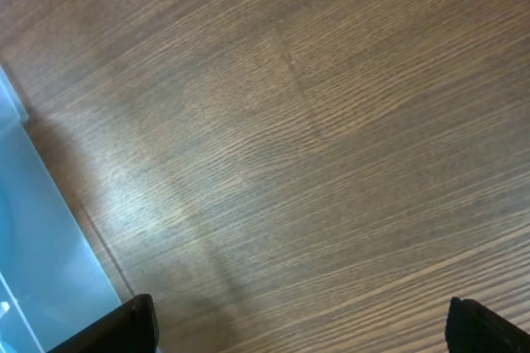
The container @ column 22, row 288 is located 26.6 centimetres from the end effector's fingertips.
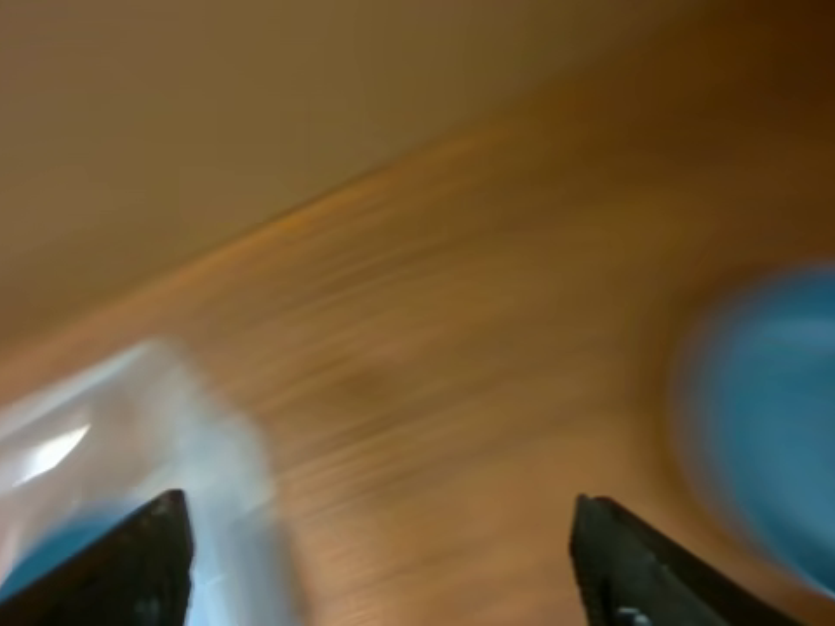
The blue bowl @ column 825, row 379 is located 38.9 centimetres from the end effector's fingertips.
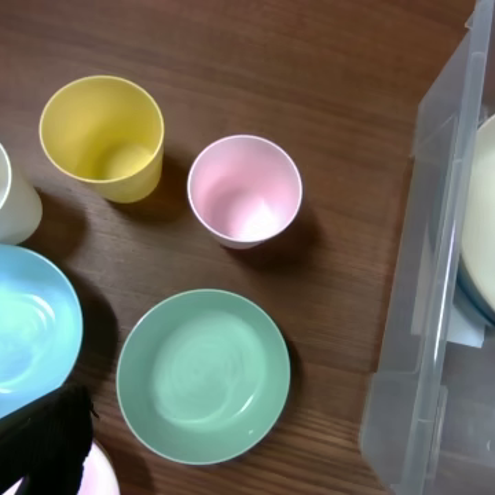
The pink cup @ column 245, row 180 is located 29.2 centimetres from the end effector's fingertips.
